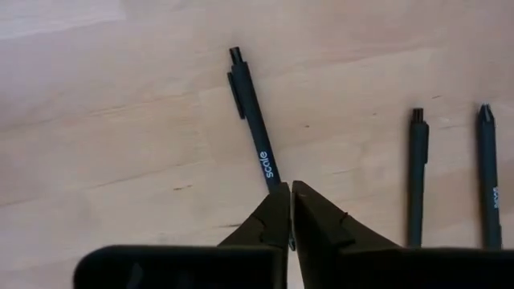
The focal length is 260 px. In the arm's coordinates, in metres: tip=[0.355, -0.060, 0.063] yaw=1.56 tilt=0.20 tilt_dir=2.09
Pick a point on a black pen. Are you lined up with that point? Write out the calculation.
Black pen: pixel (486, 133)
Spot straight below the gripper: (258, 153)
Gap right in the image ≈ 0.166 m
Gap up in the image ≈ 0.009 m
Image right, in the arm's axes = (cos(yaw), sin(yaw)) = (cos(1.56), sin(1.56)) = (0.011, 1.000)
Image up, in the arm's axes = (-sin(yaw), cos(yaw)) = (-1.000, 0.011)
Move = gap right × image right + gap up × image up = 0.166 × (0.011, 1.000) + 0.009 × (-1.000, 0.011) = (-0.007, 0.166) m
Target = tip + move = (0.355, -0.060) + (-0.007, 0.166) = (0.348, 0.106) m
Length of the move = √((-0.007)² + 0.166²) = 0.166 m
Lined up (within 0.02 m)? 0.166 ≥ 0.02, so no
